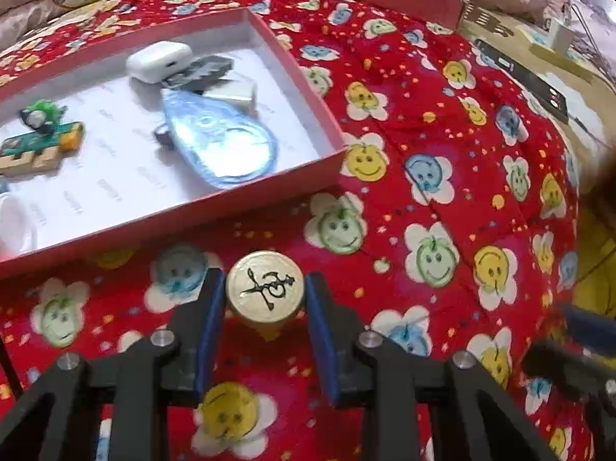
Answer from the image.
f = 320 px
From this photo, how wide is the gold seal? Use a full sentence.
The gold seal is approximately 3.0 cm in width.
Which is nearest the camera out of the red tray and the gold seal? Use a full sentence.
The red tray and the gold seal differ in depth, and the closer of them is the gold seal.
